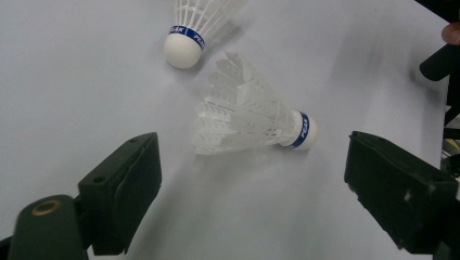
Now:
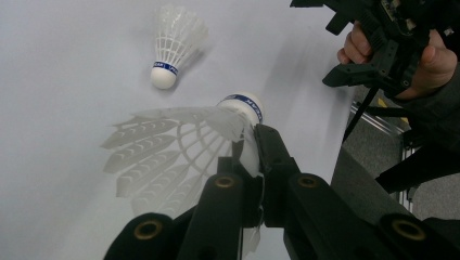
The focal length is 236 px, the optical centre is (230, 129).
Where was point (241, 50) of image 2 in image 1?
[292, 28]
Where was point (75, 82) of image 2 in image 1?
[52, 51]
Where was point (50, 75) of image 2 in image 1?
[16, 38]
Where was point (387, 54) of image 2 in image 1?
moved
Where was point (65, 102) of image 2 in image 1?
[31, 77]
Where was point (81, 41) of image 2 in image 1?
out of view
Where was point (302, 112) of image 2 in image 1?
[381, 117]
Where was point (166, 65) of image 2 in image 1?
[188, 31]
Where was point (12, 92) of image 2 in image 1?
out of view
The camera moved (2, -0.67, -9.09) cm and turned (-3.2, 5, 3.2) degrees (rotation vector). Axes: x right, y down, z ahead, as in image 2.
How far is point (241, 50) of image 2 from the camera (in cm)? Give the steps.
Match in image 1: (292, 28)
Lens distortion: small
Corrected for the turn = (292, 28) rotated by (3.2, -5, -3.2) degrees = (266, 11)
Shift in y = 11 − 50 = -39 px
Pixels from centre = 11 − 129 = -118 px
Depth = (focal length × move down − pixels from centre × move ahead) ÷ shift = (236 × (-0.67) − (-118) × (-9.09)) ÷ (-39) = (-158.12 − 1072.62) ÷ (-39) = -1230.74 ÷ (-39) = 31.6 cm
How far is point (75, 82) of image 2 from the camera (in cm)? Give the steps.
Match in image 1: (52, 51)
Lens distortion: small
Corrected for the turn = (52, 51) rotated by (3.2, -5, -3.2) degrees = (8, 41)
Shift in x = 8 − 75 = -67 px
Pixels from centre = 8 − 230 = -222 px
Depth = (focal length × move right − pixels from centre × move ahead) ÷ shift = (236 × 2 − (-222) × (-9.09)) ÷ (-67) = (472 − 2017.98) ÷ (-67) = -1545.98 ÷ (-67) = 23.1 cm
